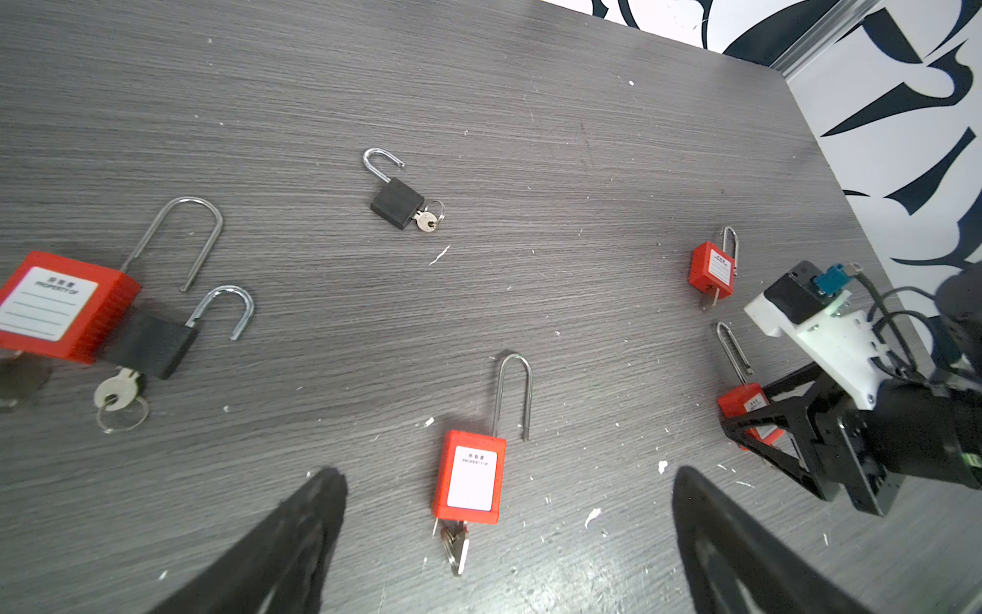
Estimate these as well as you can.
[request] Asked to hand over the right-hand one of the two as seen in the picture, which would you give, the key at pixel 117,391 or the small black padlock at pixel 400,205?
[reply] the small black padlock
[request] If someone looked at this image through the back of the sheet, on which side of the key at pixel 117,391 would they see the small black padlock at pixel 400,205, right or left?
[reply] left
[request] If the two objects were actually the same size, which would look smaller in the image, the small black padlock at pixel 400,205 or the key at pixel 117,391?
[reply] the small black padlock
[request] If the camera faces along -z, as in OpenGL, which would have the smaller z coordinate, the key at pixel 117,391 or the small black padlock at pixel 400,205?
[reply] the small black padlock
